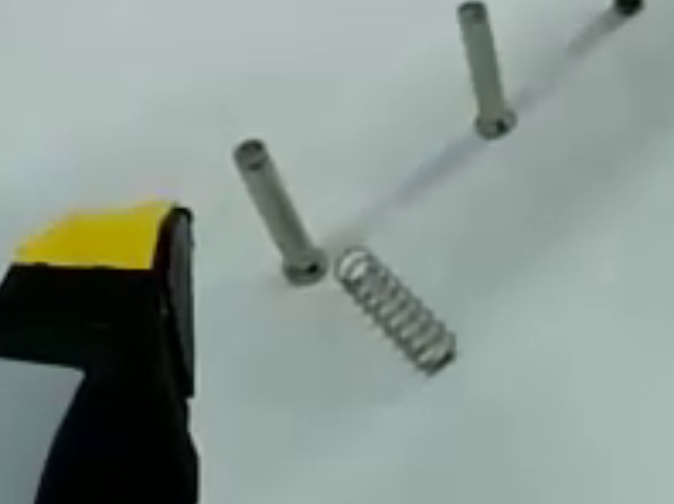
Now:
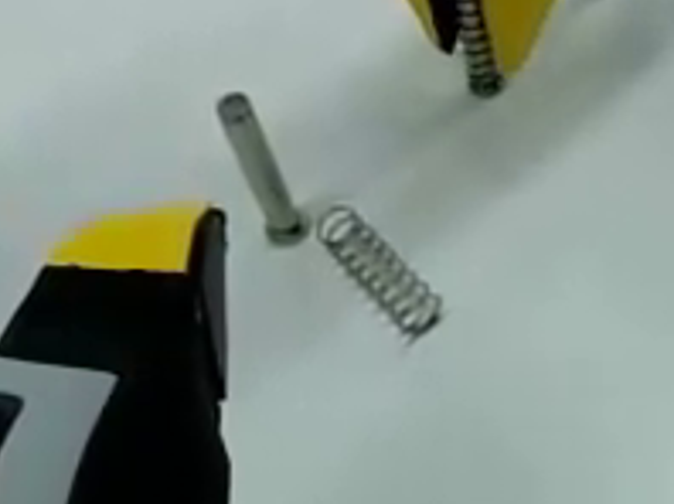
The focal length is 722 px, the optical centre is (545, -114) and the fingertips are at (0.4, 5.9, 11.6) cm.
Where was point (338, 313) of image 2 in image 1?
[355, 350]
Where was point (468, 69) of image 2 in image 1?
[477, 112]
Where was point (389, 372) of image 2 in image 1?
[405, 407]
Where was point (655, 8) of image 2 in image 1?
[666, 41]
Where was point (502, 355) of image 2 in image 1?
[520, 390]
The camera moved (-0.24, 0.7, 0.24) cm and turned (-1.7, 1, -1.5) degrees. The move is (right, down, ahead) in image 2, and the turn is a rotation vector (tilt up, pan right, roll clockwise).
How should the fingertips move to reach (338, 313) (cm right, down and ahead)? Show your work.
Match in image 1: (355, 350)
Lens distortion: too large to triangulate
Depth by eye: about 18.5 cm
Right of the camera: about -6.3 cm
Down from the camera: about 12.9 cm
From the fingertips = (right, down, depth) - fingertips = (-6.3, 12.9, 18.5) - (0.4, 5.9, 11.6) = (-6.7, 7.0, 6.9) cm
If I closed now, would that point be between the fingertips? no
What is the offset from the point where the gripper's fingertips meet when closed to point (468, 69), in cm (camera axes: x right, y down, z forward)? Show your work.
Match in image 1: (477, 112)
Lens distortion: too large to triangulate
Depth by eye: about 28.2 cm
Right of the camera: about -3.1 cm
Down from the camera: about 7.3 cm
From the fingertips = (right, down, depth) - fingertips = (-3.1, 7.3, 28.2) - (0.4, 5.9, 11.6) = (-3.5, 1.4, 16.6) cm
If I closed now, would that point be between the fingertips? no
